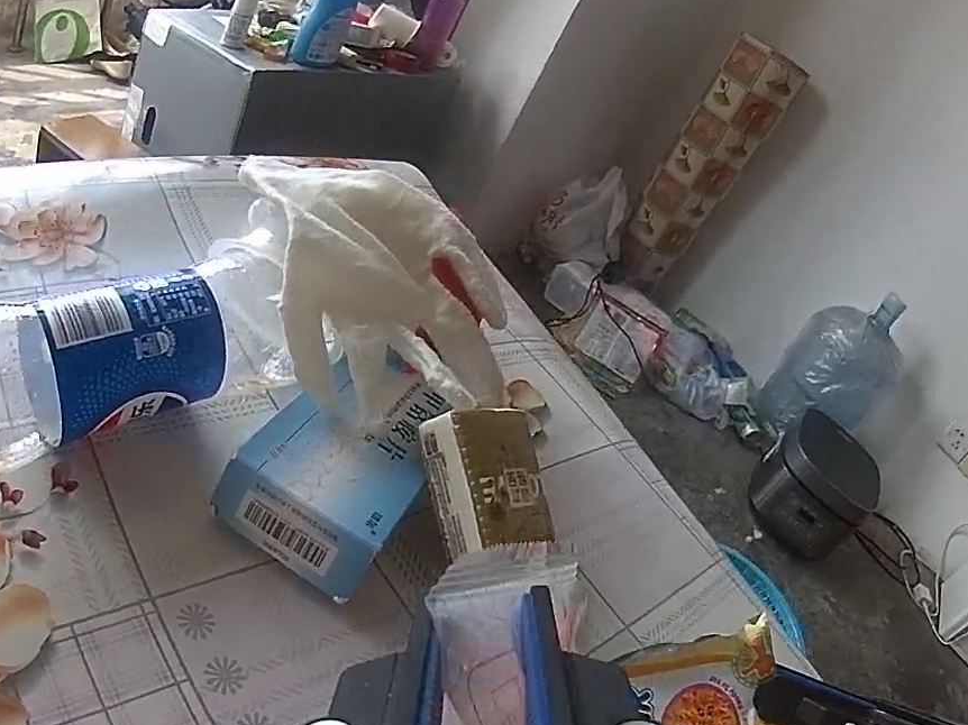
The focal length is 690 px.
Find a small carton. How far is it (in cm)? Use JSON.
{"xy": [316, 488], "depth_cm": 26.5}
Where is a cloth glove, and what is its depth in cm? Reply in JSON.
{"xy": [379, 265], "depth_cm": 31.0}
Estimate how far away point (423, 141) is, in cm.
140.2
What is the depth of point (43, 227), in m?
0.340
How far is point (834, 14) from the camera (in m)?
1.347
